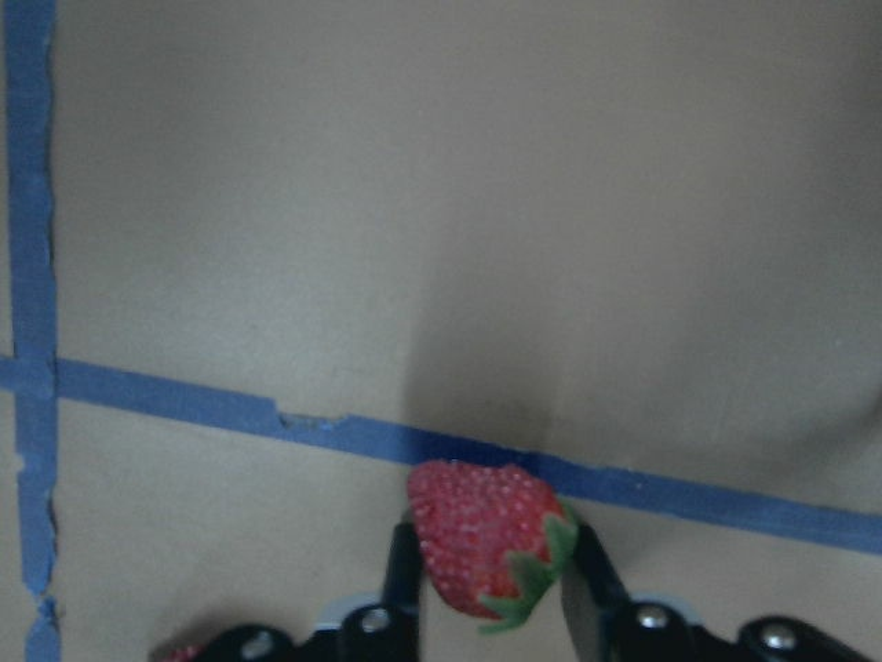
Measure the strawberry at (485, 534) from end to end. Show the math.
Physical span ≈ 3.7 cm
Edges: (409, 477), (551, 584)
Apparent span = √((551 − 409)² + (584 − 477)²) = 178 px
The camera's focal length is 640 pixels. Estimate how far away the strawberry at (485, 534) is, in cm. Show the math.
Distance = focal length × physical span ÷ apparent span = 640 × 3.7 ÷ 178 = 13.3 cm
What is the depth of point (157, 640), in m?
0.166
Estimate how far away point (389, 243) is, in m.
0.129
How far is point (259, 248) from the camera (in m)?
0.130
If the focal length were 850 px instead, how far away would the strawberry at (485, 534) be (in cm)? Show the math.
Distance = focal length × physical span ÷ apparent span = 850 × 3.7 ÷ 178 = 17.7 cm
